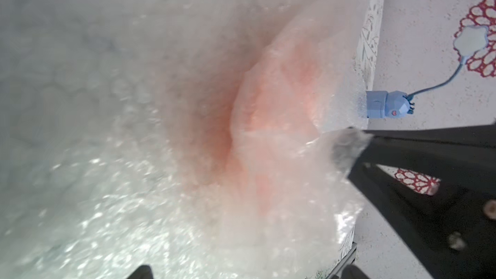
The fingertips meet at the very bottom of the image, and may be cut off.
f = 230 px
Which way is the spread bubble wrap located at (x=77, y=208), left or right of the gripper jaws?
left
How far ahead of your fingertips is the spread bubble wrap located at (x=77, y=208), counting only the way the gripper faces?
2.4 centimetres
